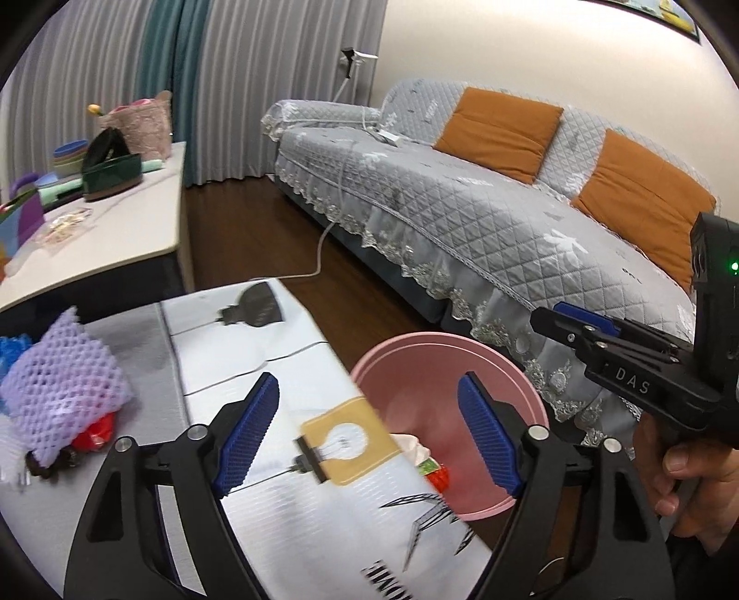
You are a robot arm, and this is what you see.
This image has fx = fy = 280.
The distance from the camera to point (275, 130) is 129 centimeters.
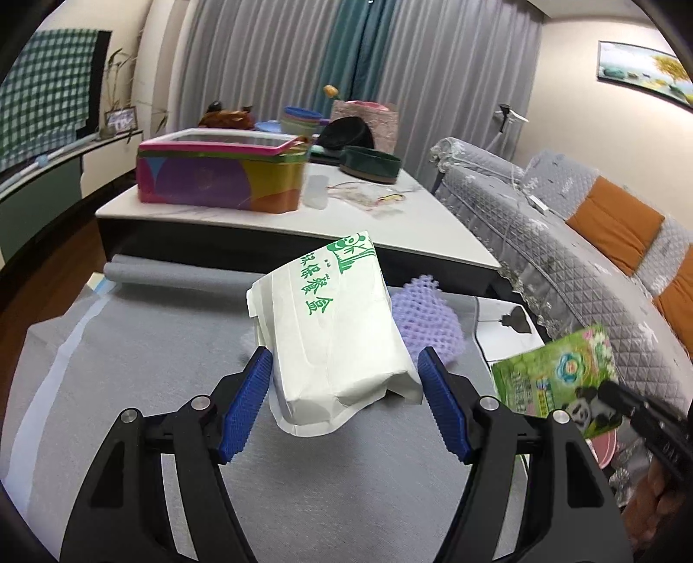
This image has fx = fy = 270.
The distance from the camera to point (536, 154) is 144 centimeters.
